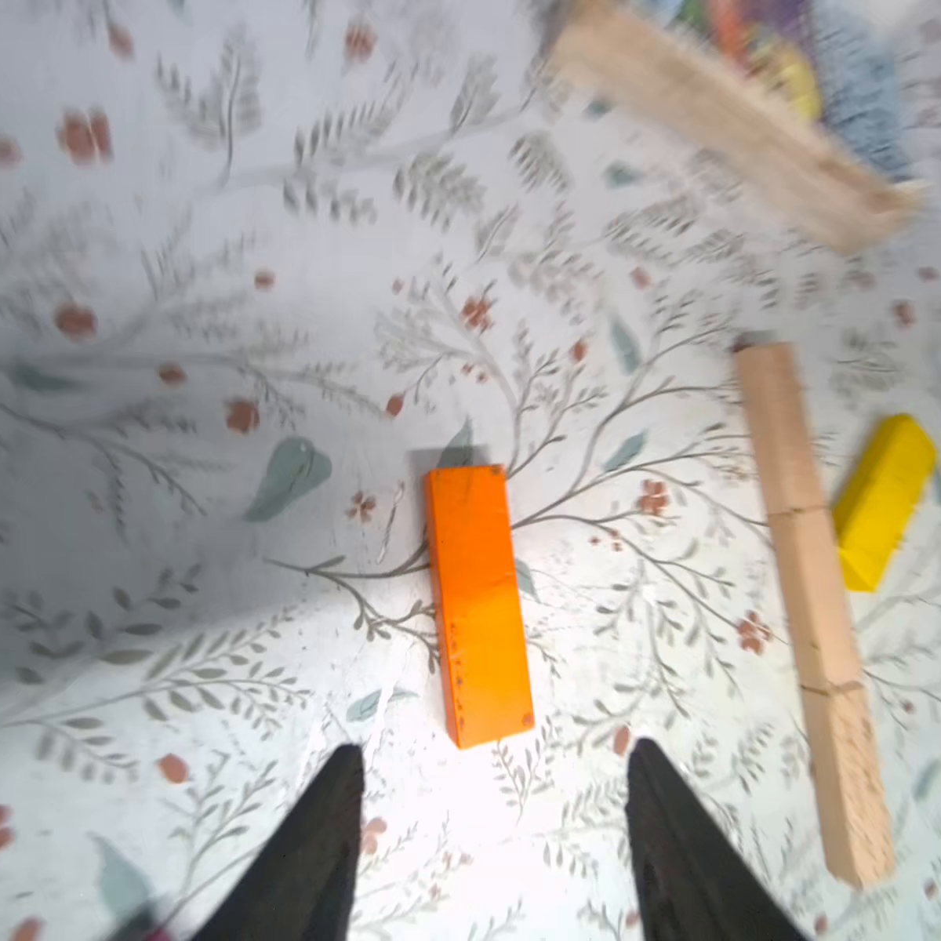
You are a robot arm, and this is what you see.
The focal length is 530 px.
<question>In OpenGL-style texture coordinates with v = 0 at the bottom of the image, which has the greater v, the tan block near (x=840, y=730) or the yellow block near (x=871, y=514)?
Options: the tan block | the yellow block</question>
<answer>the yellow block</answer>
<question>If the orange block near (x=485, y=658) tows the yellow block near (x=871, y=514) behind it, which way is the pair heading in the image, left or right?
Options: right | left</question>
<answer>left</answer>
<question>Is the list [the tan block near (x=840, y=730), the orange block near (x=485, y=658)] already sorted by image x from smallest to largest, with x growing rightward?
Options: no | yes</question>
<answer>no</answer>
<question>To move the tan block near (x=840, y=730) away from the middle of the image, do I slide it right or left?
Options: right | left</question>
<answer>right</answer>
